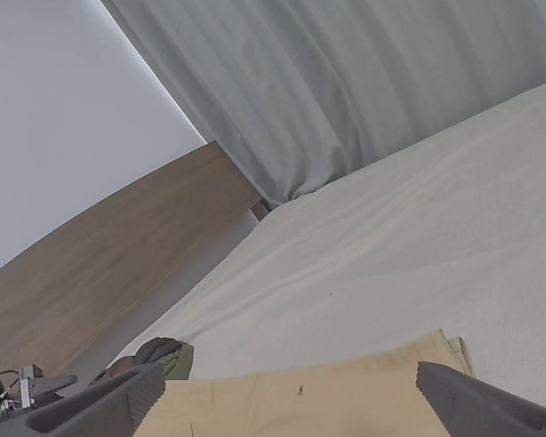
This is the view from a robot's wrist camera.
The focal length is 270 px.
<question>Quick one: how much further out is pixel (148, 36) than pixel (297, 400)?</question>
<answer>967 mm</answer>
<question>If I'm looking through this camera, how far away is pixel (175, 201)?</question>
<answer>1138 mm</answer>
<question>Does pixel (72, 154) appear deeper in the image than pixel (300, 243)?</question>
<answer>Yes</answer>
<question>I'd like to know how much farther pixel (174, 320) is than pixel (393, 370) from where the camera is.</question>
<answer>539 mm</answer>
